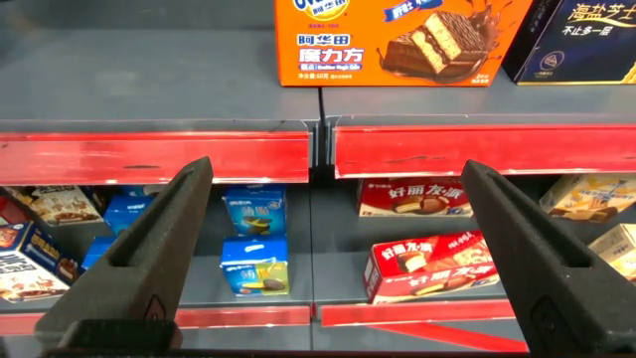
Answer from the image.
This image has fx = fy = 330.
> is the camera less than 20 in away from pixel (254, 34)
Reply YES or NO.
YES
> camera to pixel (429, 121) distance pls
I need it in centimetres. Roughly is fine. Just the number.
24
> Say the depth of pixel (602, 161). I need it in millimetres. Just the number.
258
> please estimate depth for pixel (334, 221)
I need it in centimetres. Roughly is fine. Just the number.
65
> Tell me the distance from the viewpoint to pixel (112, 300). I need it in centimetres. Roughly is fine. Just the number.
7
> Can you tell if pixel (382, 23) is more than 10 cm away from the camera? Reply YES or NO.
YES
